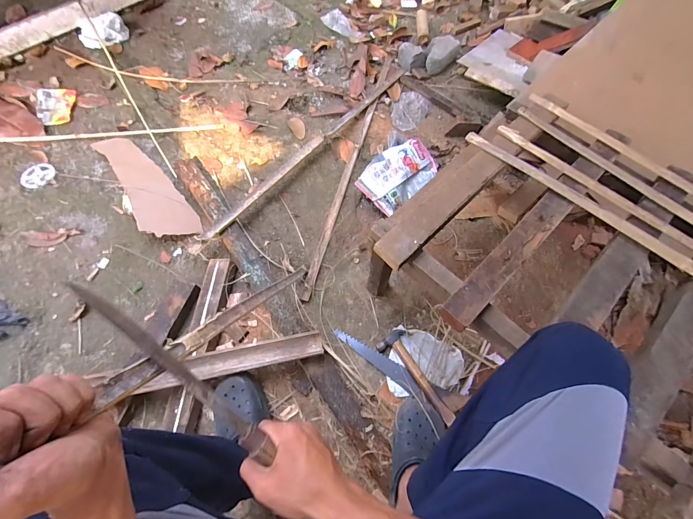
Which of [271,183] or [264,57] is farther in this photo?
[264,57]

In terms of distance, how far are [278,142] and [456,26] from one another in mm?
936

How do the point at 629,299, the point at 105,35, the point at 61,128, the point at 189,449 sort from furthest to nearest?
the point at 105,35, the point at 61,128, the point at 629,299, the point at 189,449

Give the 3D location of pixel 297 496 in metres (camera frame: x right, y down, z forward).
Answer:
(-0.048, 0.231, 0.327)

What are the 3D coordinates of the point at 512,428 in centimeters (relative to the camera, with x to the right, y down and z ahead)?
(20.0, 20.4, 40.3)

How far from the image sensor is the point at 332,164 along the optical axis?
1.129 meters

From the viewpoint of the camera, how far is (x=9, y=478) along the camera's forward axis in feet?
0.648

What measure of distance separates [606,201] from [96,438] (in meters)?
0.883

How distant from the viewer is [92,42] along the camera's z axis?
1337 millimetres

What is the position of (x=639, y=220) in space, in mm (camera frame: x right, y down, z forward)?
(573, -77, 656)

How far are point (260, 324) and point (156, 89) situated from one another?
3.266 feet

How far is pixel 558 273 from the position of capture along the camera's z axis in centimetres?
96.9

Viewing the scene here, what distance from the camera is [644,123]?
1.391m

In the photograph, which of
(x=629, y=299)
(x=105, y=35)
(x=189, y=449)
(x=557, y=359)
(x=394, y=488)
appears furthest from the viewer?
(x=105, y=35)

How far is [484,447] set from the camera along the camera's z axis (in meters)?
0.409

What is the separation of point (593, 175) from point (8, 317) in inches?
57.29

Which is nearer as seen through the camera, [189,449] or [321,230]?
[189,449]

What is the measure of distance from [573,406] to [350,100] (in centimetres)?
116.8

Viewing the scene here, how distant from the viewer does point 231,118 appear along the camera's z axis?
3.860 feet

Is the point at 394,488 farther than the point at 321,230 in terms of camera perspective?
No

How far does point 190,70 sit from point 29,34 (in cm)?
62.0

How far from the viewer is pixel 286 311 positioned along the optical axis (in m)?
0.856

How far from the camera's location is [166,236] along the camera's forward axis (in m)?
0.978
